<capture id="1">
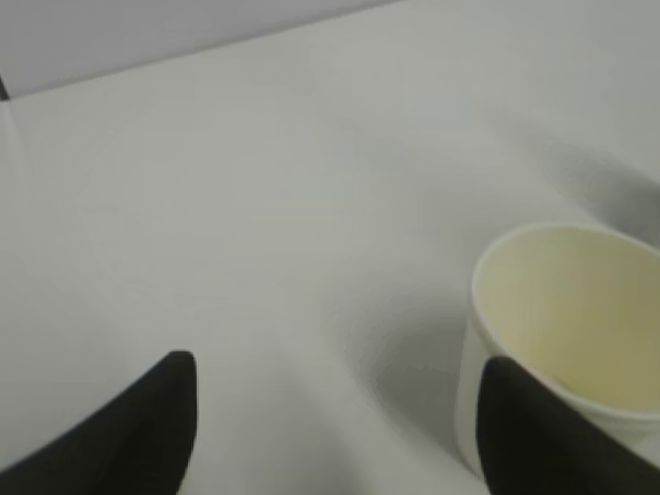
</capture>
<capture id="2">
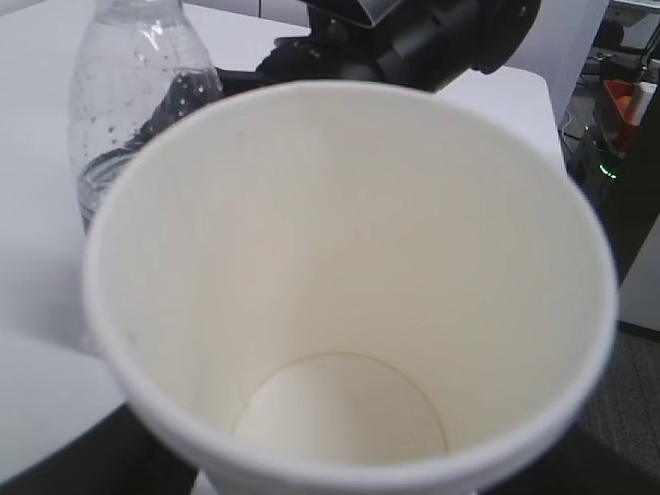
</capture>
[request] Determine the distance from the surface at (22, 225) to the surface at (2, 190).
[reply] My estimate is 4.2 centimeters.
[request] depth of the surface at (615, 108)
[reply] Somewhere near 174.0 centimeters.
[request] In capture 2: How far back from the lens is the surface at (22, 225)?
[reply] Approximately 31.0 centimeters.
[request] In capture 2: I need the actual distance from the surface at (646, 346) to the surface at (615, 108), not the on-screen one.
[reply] My estimate is 85.4 centimeters.
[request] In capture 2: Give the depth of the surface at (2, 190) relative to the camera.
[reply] The camera is 33.4 centimeters from the surface at (2, 190).
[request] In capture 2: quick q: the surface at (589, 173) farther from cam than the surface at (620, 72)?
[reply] No
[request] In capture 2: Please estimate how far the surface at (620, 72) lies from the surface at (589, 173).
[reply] Just about 131.8 centimeters.
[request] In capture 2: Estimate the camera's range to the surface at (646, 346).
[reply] Somewhere near 126.1 centimeters.
